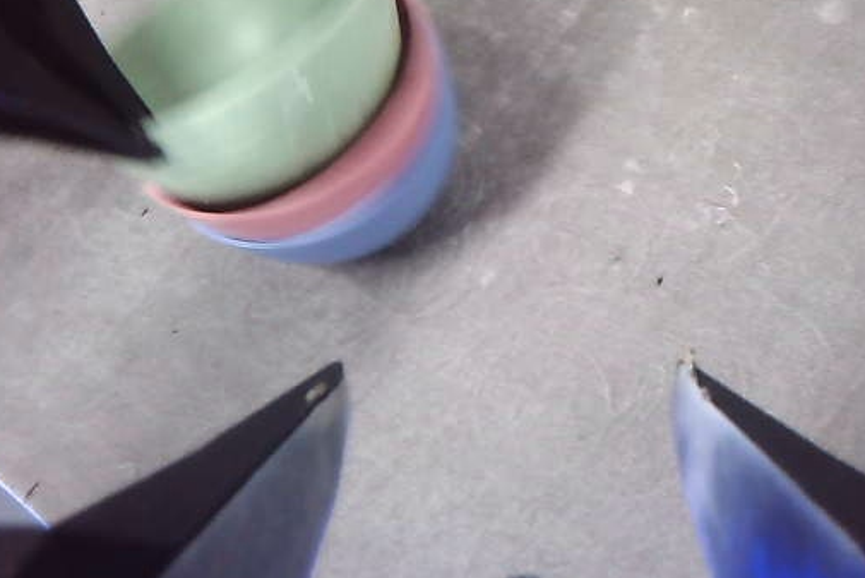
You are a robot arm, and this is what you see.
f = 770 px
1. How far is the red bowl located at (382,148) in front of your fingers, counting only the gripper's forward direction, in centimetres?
17.0 cm
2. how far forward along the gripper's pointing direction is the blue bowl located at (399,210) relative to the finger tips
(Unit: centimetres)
18.7 cm
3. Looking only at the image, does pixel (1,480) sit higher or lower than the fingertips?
lower
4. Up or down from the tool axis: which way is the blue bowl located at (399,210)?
down
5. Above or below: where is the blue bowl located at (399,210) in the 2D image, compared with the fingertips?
above
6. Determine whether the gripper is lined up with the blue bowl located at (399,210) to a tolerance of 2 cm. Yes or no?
no
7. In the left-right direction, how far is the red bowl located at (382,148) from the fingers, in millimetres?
left by 49 mm
